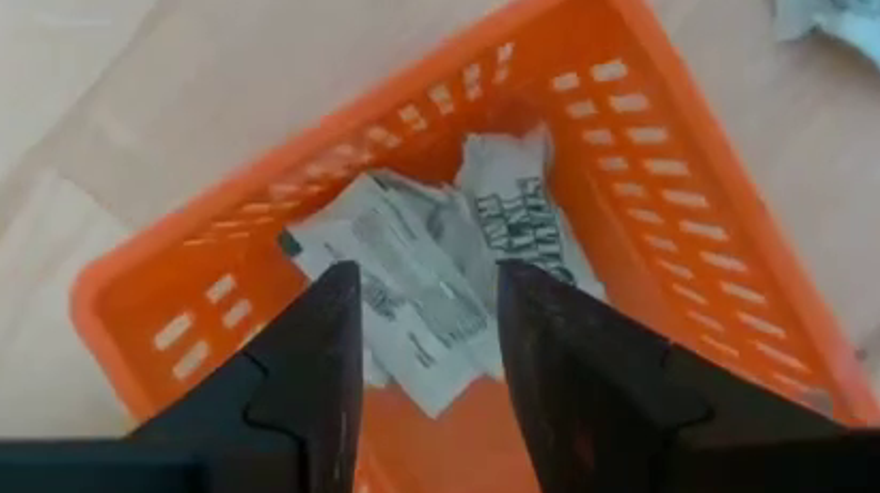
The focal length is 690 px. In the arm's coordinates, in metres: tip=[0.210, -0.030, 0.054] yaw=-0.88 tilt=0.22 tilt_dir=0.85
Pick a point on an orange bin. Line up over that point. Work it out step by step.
Orange bin: pixel (676, 205)
Spot straight below the gripper: (413, 217)
Error right in the picture: about 0.052 m
Error up in the picture: about 0.006 m
Picture right, in the arm's axes = (cos(yaw), sin(yaw)) = (cos(-0.88), sin(-0.88)) = (0.637, -0.771)
Picture up, in the arm's axes = (-sin(yaw), cos(yaw)) = (0.771, 0.637)
Move = error right * picture right + error up * picture up = 0.052 * (0.637, -0.771) + 0.006 * (0.771, 0.637) = (0.038, -0.036) m
Goal = tip + move = (0.210, -0.030) + (0.038, -0.036) = (0.248, -0.066) m
Length of the move = sqrt(0.038^2 + (-0.036)^2) = 0.052 m
Lined up before moving (within 0.02 m)? 0.052 >= 0.02, so no
